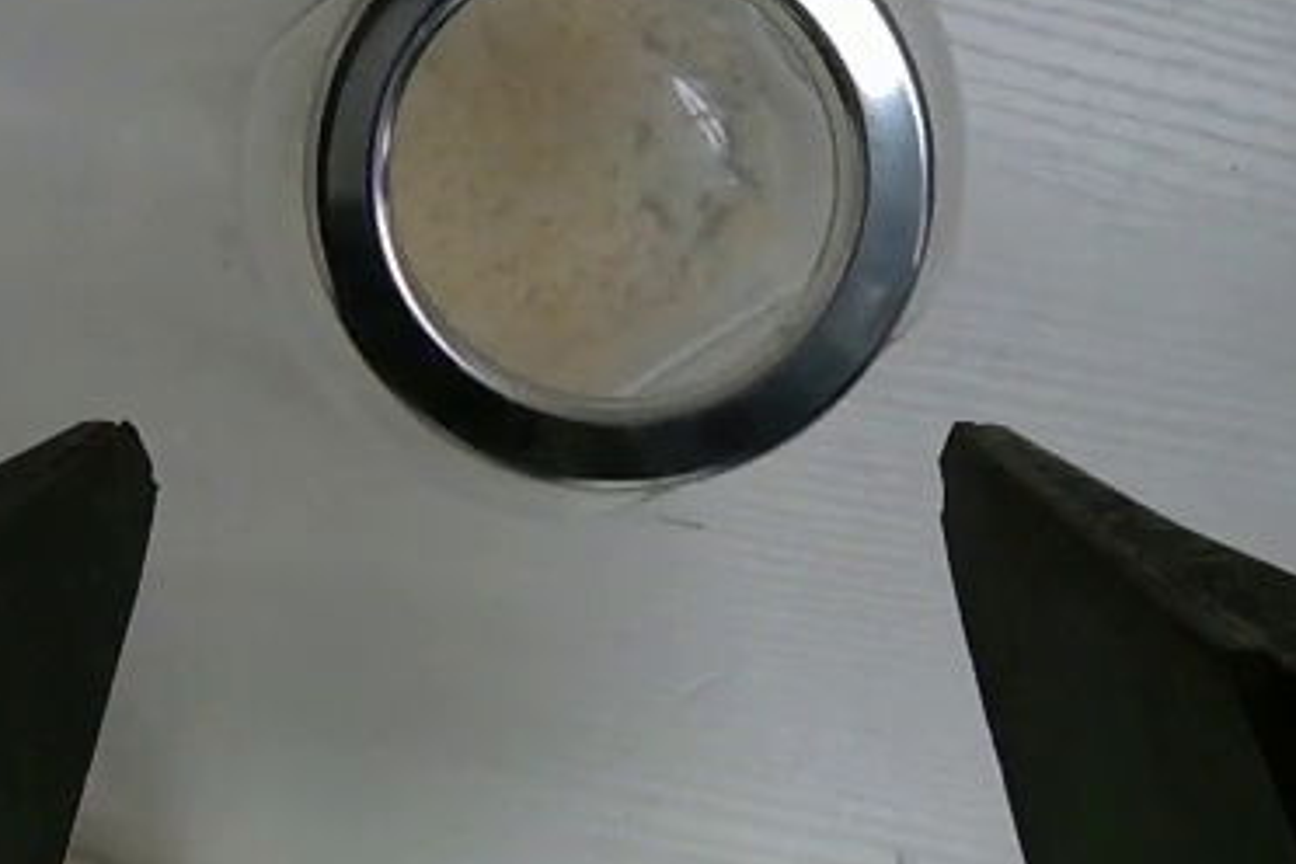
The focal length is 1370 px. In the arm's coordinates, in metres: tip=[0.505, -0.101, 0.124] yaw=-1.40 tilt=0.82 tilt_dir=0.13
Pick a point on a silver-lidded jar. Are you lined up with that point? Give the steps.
Silver-lidded jar: at (604, 162)
Going straight down, the gripper lands at: (541, 445)
Error right in the picture: about 0.012 m
Error up in the picture: about 0.034 m
Picture right, in the arm's axes = (cos(yaw), sin(yaw)) = (cos(-1.40), sin(-1.40)) = (0.170, -0.985)
Picture up, in the arm's axes = (-sin(yaw), cos(yaw)) = (0.985, 0.170)
Move = error right * picture right + error up * picture up = 0.012 * (0.170, -0.985) + 0.034 * (0.985, 0.170) = (0.036, -0.006) m
Goal = tip + move = (0.505, -0.101) + (0.036, -0.006) = (0.541, -0.107) m
Length of the move = sqrt(0.036^2 + (-0.006)^2) = 0.036 m
Lined up (within 0.02 m)? 0.036 >= 0.02, so no
